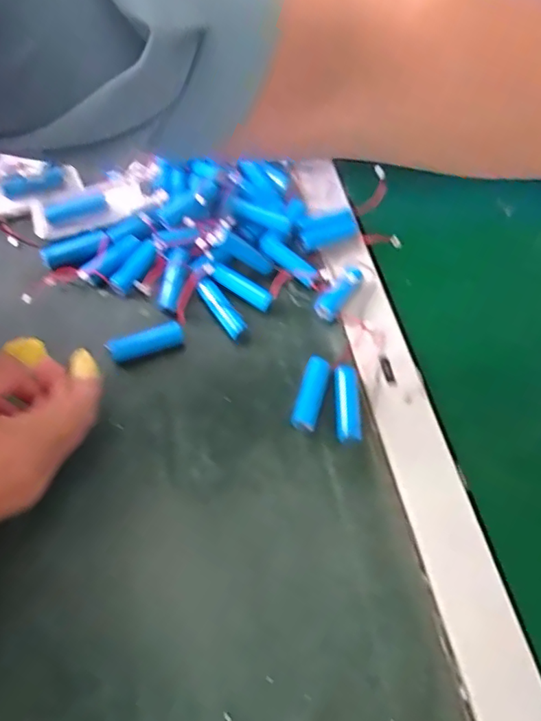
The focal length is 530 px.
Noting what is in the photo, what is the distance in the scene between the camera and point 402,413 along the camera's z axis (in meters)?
0.360

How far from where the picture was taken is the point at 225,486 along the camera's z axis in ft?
1.077

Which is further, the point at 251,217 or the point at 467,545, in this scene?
the point at 251,217

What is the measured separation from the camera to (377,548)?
31.1cm

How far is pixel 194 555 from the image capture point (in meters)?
0.303

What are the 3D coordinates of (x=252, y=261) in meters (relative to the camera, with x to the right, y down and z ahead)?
(-0.014, -0.077, 0.410)

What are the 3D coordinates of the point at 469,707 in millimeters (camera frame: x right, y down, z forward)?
(101, 177, 271)

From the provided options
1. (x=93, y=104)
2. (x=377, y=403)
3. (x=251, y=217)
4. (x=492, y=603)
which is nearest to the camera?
(x=93, y=104)

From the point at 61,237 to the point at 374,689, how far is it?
373mm

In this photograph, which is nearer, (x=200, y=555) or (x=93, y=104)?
(x=93, y=104)

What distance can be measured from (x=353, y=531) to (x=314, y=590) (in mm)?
41

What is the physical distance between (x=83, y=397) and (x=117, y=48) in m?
0.182

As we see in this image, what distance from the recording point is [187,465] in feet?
1.090

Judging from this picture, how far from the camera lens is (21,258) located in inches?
16.28

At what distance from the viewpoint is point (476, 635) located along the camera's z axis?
0.944 feet

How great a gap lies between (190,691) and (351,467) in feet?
0.500

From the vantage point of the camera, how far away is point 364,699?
0.268m

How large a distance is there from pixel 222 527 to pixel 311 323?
0.161m

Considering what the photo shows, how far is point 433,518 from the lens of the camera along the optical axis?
0.322 metres

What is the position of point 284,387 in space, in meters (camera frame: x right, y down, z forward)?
(0.010, 0.019, 0.368)

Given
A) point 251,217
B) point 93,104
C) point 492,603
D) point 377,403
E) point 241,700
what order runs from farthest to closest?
point 251,217 > point 377,403 > point 492,603 > point 241,700 > point 93,104

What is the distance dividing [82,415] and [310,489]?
0.144 m

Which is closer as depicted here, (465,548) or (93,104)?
(93,104)
